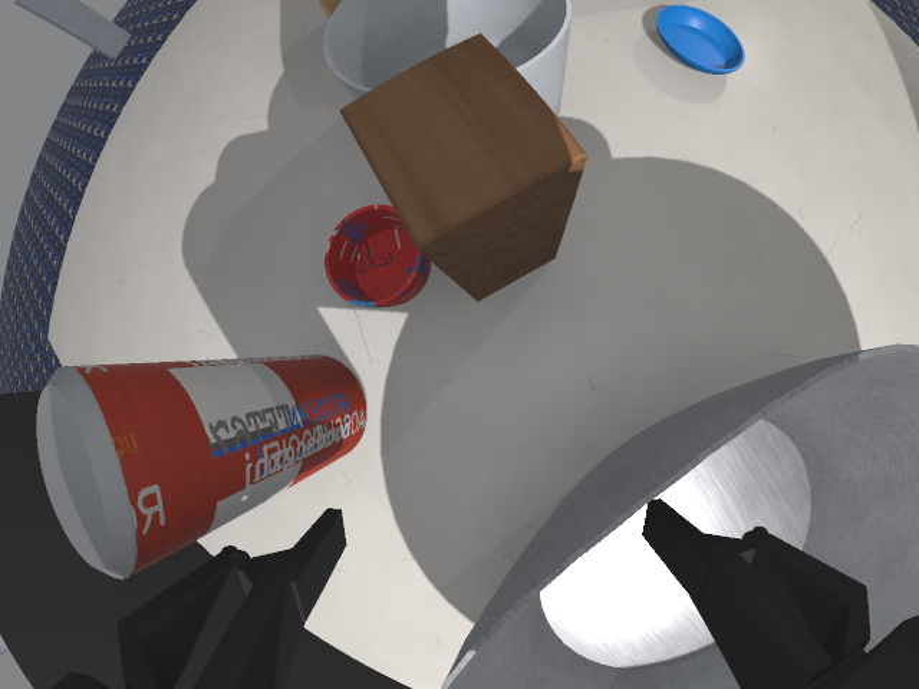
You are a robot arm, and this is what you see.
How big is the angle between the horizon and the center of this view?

80°.

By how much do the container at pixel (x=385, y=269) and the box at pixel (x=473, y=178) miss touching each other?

0.5 cm.

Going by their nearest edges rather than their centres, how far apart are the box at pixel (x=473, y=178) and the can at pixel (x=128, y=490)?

6.6 cm.

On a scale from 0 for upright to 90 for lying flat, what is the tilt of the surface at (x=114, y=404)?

0°.

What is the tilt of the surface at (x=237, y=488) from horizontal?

90°.

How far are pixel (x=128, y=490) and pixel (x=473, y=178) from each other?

9.3 cm.

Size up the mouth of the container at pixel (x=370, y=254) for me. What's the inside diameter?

4.0 cm.

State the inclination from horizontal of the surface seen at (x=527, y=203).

90°.

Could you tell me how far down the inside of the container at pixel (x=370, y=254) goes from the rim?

2.3 cm.

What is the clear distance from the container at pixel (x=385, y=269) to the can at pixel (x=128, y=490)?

3.0 cm.

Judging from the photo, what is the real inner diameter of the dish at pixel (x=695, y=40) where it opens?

5.2 cm.

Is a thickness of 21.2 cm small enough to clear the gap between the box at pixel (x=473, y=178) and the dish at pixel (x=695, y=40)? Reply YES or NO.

NO.

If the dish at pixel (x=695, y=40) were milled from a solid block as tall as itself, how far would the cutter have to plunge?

1.1 cm.

